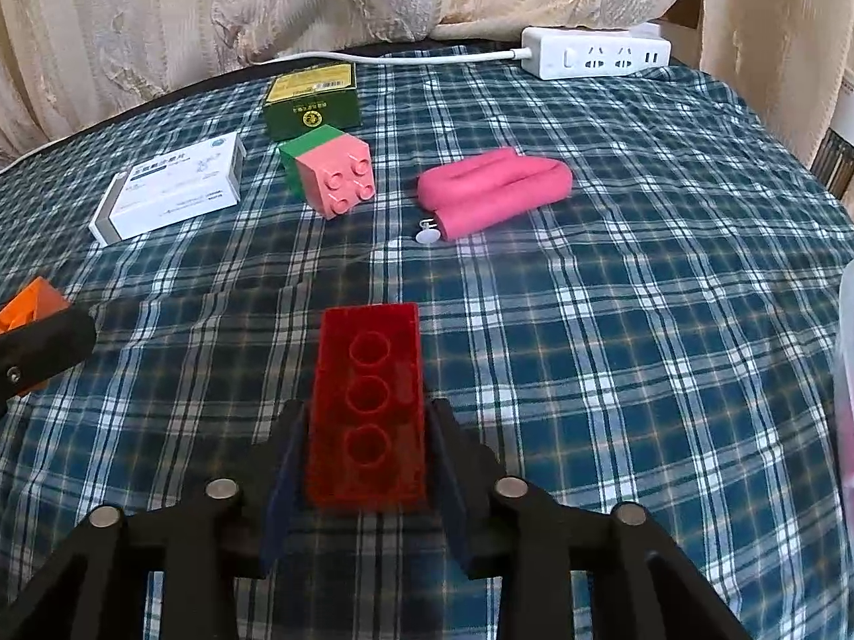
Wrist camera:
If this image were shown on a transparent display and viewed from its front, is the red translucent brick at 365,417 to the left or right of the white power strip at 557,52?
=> left
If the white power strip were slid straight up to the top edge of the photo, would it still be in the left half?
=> no
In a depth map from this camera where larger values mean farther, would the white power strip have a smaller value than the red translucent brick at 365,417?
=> no
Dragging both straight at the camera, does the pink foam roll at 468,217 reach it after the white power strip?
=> no
